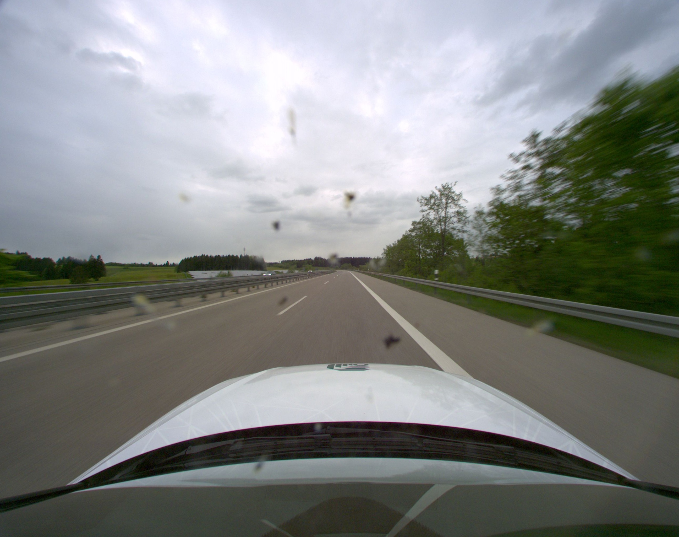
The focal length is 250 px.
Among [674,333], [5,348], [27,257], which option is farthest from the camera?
[27,257]

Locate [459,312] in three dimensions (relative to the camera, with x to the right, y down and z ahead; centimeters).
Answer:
(395, 154, 871)

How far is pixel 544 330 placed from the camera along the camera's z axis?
243 inches

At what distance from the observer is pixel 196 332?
246 inches

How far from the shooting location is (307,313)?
8.79 metres

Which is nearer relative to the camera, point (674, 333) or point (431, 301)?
point (674, 333)

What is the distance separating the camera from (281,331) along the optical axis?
6.31 m

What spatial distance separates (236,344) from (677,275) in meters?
10.6

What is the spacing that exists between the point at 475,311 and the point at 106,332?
10.8 m

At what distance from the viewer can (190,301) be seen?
1355cm

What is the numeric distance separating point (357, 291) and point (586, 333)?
12.4 m

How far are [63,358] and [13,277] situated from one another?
31.9 m

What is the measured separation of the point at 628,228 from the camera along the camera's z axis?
8693 millimetres

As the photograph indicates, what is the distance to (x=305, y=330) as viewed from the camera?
20.7 ft

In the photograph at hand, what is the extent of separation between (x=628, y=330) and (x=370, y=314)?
5920 mm

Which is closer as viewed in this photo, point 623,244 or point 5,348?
point 5,348

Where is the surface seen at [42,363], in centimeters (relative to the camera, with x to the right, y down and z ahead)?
(-501, 158, 422)

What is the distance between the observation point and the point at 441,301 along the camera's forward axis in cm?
1147

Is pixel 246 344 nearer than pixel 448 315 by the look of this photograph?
Yes

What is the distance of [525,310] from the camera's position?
25.5 feet

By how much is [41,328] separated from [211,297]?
769 centimetres

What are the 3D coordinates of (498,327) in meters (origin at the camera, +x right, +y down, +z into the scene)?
(3.90, 1.51, 6.40)

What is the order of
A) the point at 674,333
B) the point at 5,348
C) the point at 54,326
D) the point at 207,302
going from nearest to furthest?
the point at 674,333 → the point at 5,348 → the point at 54,326 → the point at 207,302
